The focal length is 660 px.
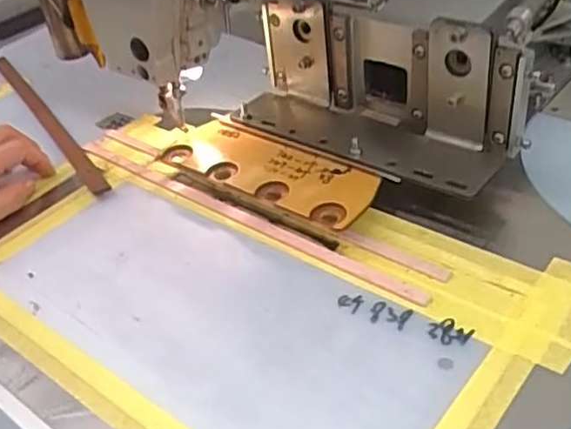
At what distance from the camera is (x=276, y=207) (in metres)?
0.47

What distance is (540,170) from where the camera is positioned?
1.727 ft

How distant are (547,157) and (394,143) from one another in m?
0.13

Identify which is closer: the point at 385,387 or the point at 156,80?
the point at 385,387

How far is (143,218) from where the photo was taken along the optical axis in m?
0.50

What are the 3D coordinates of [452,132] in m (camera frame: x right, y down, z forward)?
(0.123, -0.061, 0.488)

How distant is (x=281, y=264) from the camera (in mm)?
443

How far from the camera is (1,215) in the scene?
50.0cm

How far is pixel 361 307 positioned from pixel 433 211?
0.337 feet

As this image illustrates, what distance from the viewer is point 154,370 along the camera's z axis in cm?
39.0

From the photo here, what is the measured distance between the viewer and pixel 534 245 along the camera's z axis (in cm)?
45.1

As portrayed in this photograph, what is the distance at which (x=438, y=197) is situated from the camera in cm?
45.3

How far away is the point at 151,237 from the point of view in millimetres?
480

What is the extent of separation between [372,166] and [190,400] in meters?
0.20

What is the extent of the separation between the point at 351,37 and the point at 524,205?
0.606 feet

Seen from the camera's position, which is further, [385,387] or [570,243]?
[570,243]

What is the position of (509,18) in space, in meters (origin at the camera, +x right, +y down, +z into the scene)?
(0.168, -0.147, 0.494)

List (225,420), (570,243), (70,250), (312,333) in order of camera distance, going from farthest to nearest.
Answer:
(70,250)
(570,243)
(312,333)
(225,420)

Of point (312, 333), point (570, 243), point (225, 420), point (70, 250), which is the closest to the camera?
point (225, 420)

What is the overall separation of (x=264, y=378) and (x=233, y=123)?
241 mm

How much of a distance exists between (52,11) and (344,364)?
15.99 inches

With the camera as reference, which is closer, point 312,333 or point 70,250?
point 312,333

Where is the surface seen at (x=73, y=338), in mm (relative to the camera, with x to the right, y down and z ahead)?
(-133, 78, 414)
